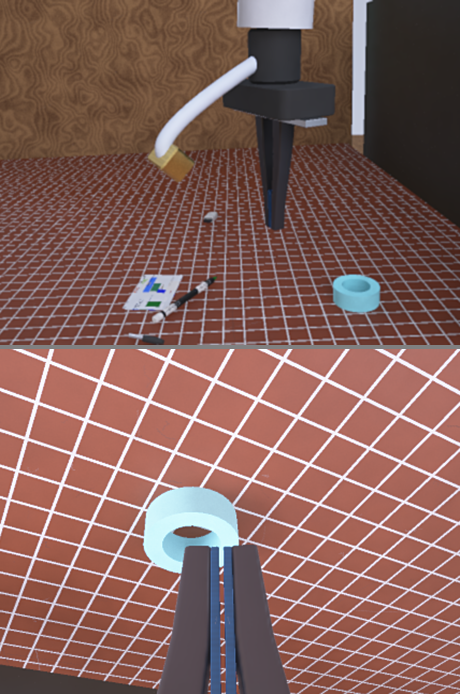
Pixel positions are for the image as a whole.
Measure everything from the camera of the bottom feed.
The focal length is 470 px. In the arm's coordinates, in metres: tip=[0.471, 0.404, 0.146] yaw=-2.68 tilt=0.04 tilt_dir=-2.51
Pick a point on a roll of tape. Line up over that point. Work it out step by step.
Roll of tape: pixel (184, 514)
Spot straight below the gripper: (208, 357)
Offset right in the image ≈ -0.015 m
Offset up in the image ≈ -0.075 m
Image right, in the arm's axes = (cos(yaw), sin(yaw)) = (cos(-2.68), sin(-2.68)) = (-0.895, -0.445)
Image up, in the arm's axes = (-sin(yaw), cos(yaw)) = (0.445, -0.895)
Move = offset right * image right + offset up * image up = -0.015 * (-0.895, -0.445) + (-0.075) * (0.445, -0.895) = (-0.020, 0.074) m
Target = tip + move = (0.471, 0.404) + (-0.020, 0.074) = (0.451, 0.478) m
Length of the move = sqrt((-0.020)^2 + 0.074^2) = 0.077 m
Lined up before the move (within 0.02 m)? 0.077 >= 0.02, so no
